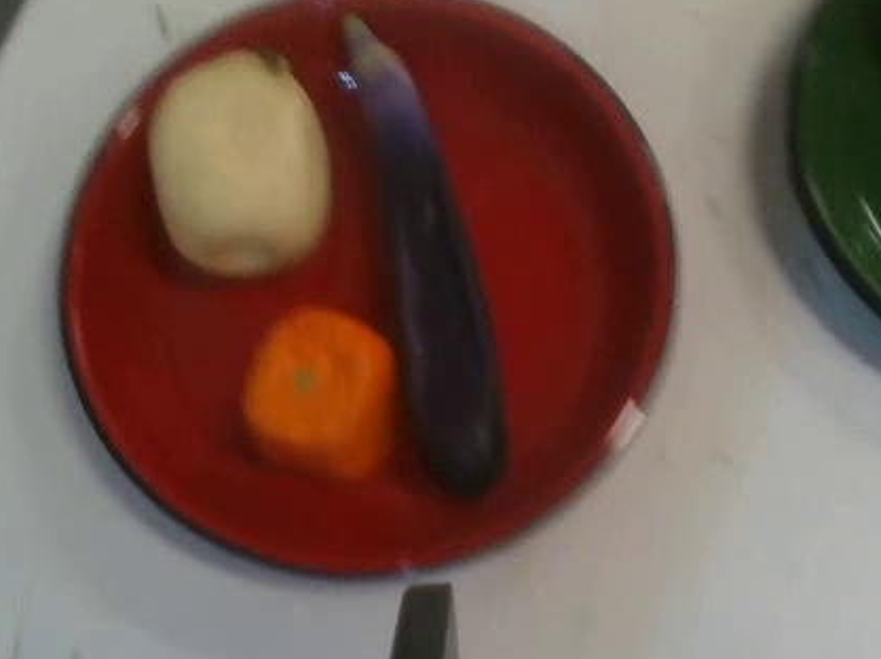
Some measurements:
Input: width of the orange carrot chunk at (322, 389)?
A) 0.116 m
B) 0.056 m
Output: B
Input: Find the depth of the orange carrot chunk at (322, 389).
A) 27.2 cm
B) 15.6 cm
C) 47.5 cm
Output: C
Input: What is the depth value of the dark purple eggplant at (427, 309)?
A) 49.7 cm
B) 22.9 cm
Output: A
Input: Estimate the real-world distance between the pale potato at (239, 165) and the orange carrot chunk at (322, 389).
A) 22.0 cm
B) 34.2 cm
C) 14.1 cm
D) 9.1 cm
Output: D
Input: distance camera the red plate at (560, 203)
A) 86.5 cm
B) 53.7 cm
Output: B
